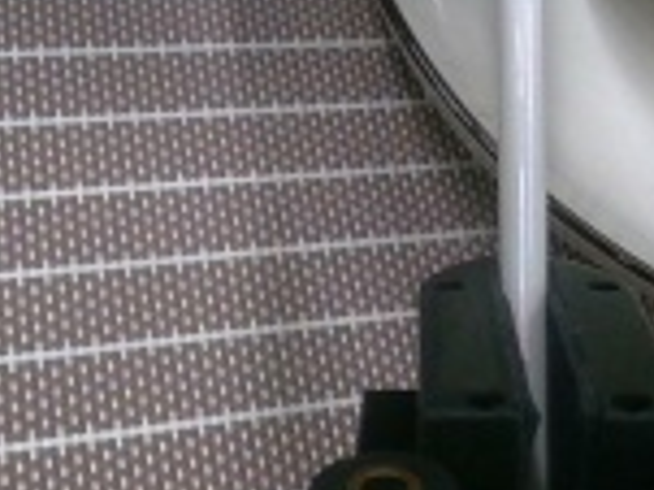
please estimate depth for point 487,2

16.6 cm

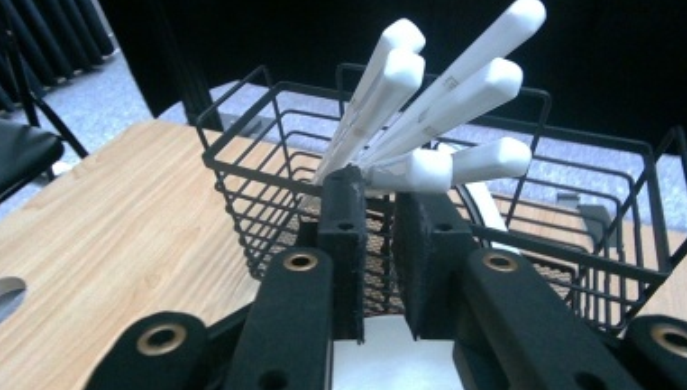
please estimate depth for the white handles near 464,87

7.2 cm

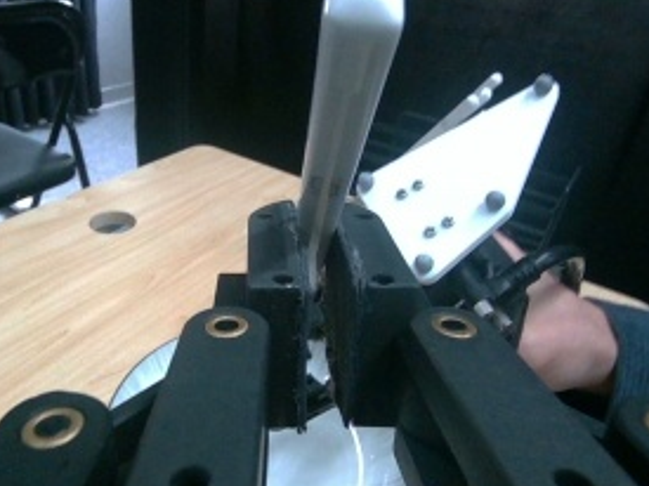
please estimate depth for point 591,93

120.8 cm

